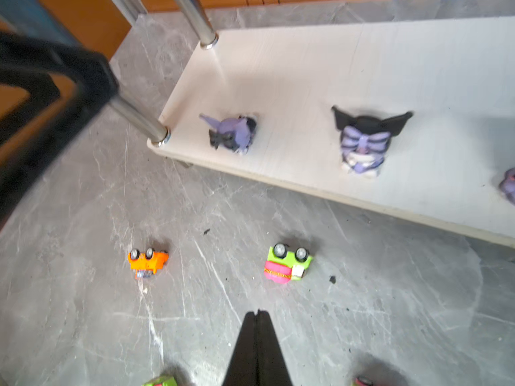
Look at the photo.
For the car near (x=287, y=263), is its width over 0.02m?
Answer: Yes.
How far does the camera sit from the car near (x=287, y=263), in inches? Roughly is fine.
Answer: 9in.
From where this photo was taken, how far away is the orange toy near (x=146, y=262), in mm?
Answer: 289mm.
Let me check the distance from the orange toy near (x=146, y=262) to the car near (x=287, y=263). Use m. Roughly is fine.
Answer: 0.18m.
